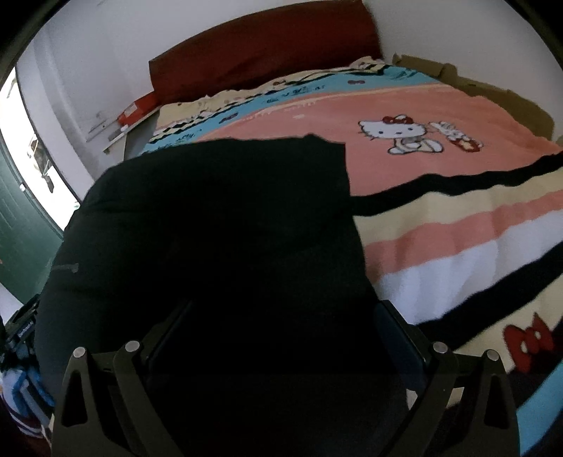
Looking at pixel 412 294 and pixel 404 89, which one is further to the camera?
pixel 404 89

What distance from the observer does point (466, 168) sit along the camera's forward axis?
9.69 inches

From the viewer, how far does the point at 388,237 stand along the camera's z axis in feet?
0.691

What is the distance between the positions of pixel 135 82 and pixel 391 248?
1842 millimetres

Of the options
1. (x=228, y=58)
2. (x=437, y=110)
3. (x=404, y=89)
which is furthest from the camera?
(x=228, y=58)

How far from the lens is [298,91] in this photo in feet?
2.410

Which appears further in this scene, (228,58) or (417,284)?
(228,58)

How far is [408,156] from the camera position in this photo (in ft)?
0.985

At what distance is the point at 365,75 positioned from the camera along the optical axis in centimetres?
74.1

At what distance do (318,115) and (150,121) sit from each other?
1.235 metres

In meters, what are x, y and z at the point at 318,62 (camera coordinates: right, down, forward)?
(0.186, -1.041, 0.945)

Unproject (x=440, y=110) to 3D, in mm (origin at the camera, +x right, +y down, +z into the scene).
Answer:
(410, -349, 395)

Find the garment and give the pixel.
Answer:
[218,225]

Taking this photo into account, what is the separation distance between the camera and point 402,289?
0.557 feet

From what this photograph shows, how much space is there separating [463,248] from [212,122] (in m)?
0.949

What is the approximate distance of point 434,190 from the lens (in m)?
0.229

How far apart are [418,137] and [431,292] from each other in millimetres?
329

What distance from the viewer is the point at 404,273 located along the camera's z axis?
6.99 inches
